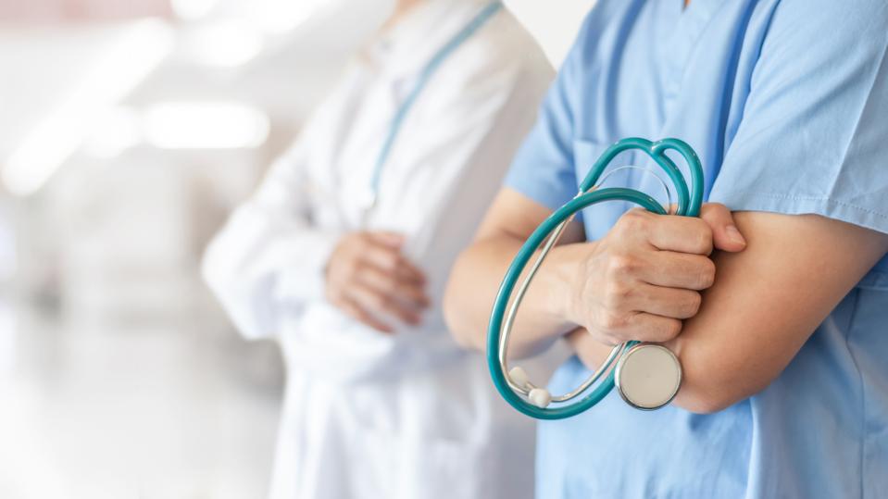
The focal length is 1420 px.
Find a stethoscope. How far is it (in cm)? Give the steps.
Position in the image: (631, 357)
Endpoints: (551, 418), (648, 141)
Apparent size = √((648 - 551)² + (418 - 141)²) = 293 px
Actual size ≈ 20.1 cm
Depth = focal length · actual size / apparent size = 1420 · 20.1 / 293 = 97.4 cm
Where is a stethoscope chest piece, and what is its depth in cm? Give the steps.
Position in the image: (648, 376)
Endpoints: (619, 393), (677, 358)
Apparent size = √((677 - 619)² + (393 - 358)²) = 68 px
Actual size ≈ 4.6 cm
Depth = focal length · actual size / apparent size = 1420 · 4.6 / 68 = 96.1 cm
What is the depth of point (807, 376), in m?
1.009
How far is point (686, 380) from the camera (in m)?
0.983
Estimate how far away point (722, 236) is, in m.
0.959
